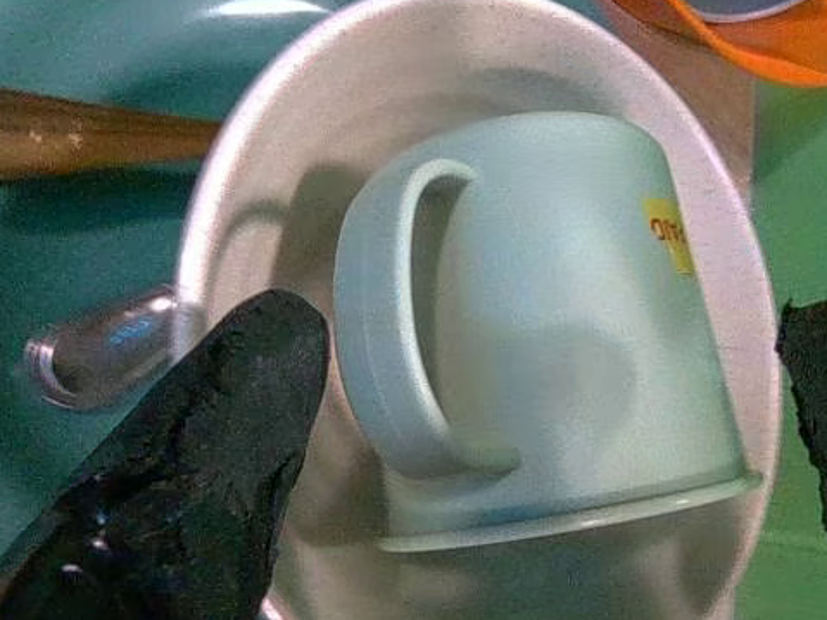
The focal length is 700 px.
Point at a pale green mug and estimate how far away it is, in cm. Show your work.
Position in the image: (544, 315)
Edges: (472, 125), (572, 529)
Apparent size = √((572 − 472)² + (529 − 125)²) = 416 px
Physical size ≈ 6.9 cm
Depth = focal length × physical size / apparent size = 700 × 6.9 / 416 = 11.6 cm
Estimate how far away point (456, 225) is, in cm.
11.9
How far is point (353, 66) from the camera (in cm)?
12.5
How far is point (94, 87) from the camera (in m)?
0.147
